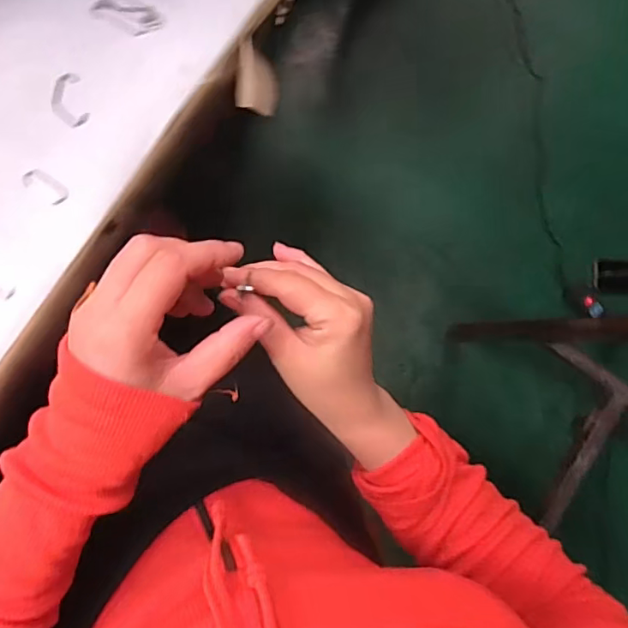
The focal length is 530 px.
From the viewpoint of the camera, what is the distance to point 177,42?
0.406 m

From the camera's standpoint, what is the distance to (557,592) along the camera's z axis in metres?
0.335

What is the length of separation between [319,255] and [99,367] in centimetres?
99.3

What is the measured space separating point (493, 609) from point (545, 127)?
1.275 metres

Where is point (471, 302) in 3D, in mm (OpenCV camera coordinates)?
(362, -27, 1268)

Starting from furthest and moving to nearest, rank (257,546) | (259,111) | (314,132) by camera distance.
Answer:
1. (314,132)
2. (259,111)
3. (257,546)

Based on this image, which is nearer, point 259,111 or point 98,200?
point 98,200

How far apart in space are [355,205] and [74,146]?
911mm

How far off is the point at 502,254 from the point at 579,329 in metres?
0.481

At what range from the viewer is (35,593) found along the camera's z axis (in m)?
0.245

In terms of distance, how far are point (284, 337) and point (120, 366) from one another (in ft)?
0.372

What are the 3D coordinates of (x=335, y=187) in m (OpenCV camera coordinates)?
(0.047, -0.295, 1.235)

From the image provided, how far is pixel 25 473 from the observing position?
0.244 meters

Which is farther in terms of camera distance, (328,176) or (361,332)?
(328,176)

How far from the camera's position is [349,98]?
1.211 metres

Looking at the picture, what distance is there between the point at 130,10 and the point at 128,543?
39.7 cm

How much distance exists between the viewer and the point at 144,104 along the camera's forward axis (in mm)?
399

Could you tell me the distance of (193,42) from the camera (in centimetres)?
40.7

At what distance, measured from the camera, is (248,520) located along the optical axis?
0.330m

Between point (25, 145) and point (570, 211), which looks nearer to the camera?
point (25, 145)

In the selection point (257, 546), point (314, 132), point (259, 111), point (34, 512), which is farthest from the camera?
point (314, 132)

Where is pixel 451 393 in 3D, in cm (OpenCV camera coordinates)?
(30.4, 17.7, 123.0)

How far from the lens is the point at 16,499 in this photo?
9.48 inches
